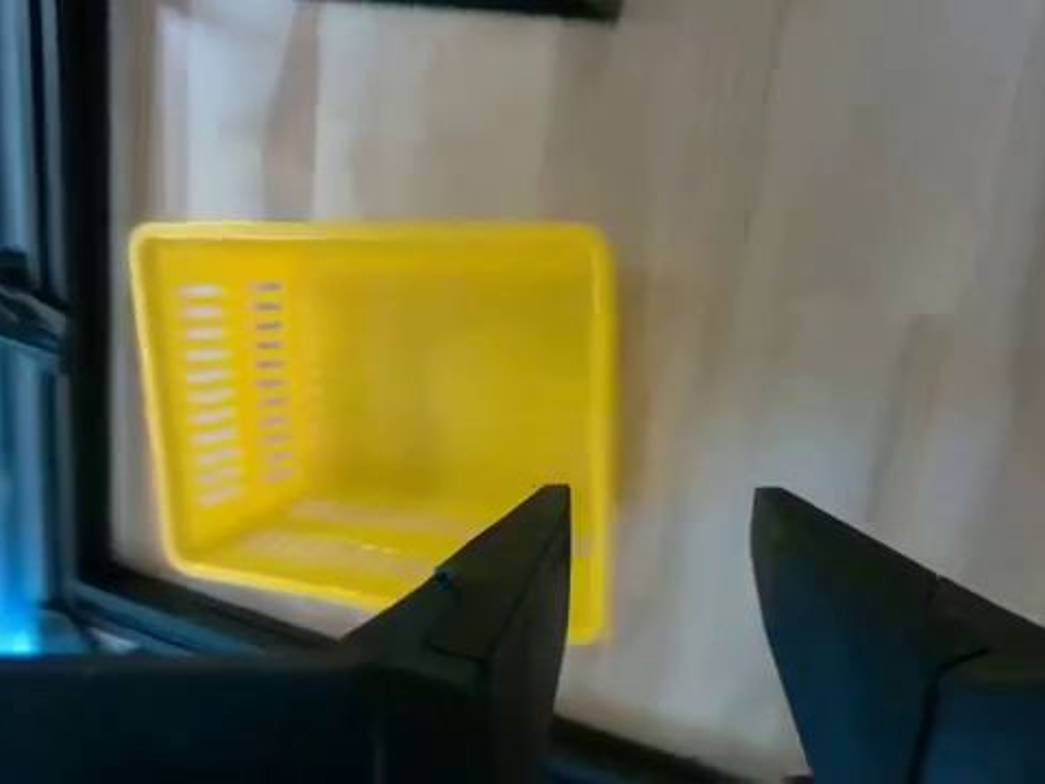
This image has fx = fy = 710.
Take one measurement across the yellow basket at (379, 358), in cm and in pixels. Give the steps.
Real size ≈ 15.3 cm
Opposite edges: (151, 433), (612, 433)
Apparent size = 612 - 151 = 461 px
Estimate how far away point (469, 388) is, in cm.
25.6
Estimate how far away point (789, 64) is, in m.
0.209
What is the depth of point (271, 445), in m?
0.266
